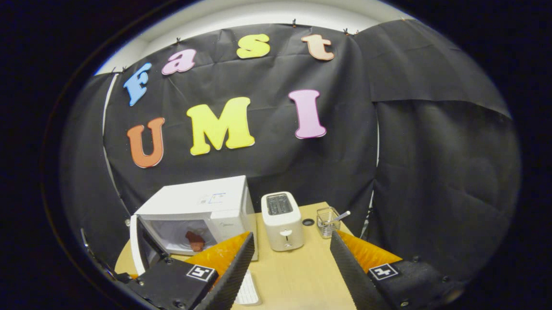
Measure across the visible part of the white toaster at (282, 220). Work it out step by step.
True size: about 11.7 cm
Opposite edges: (264, 224), (301, 218)
Apparent size = sqrt((301 - 264)^2 + (224 - 218)^2) = 37 px
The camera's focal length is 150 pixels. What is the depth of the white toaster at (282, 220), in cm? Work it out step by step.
Distance = focal length * true size / apparent size = 150 * 11.7 / 37 = 47.4 cm
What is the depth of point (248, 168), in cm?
79.9
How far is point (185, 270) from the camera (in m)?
0.06
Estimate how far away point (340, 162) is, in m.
0.87
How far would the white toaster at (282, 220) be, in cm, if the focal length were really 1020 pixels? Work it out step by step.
Distance = focal length * true size / apparent size = 1020 * 11.7 / 37 = 322.5 cm
